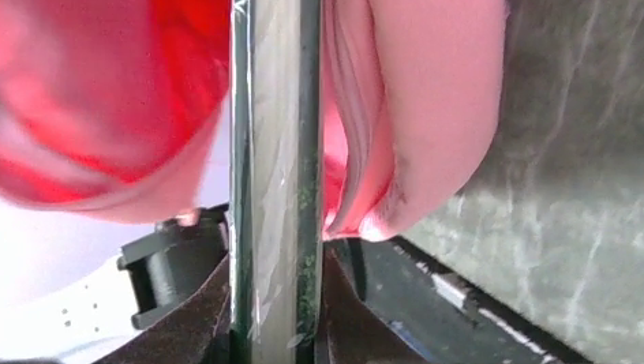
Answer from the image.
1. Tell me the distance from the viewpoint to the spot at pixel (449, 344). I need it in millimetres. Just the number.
313
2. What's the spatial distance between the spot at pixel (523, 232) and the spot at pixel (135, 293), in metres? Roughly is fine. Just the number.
0.32
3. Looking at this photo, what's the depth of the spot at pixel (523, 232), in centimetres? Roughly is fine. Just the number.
22
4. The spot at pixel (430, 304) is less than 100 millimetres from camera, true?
no
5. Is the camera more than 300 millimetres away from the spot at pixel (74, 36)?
no
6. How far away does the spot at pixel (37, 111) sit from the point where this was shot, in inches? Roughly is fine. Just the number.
8
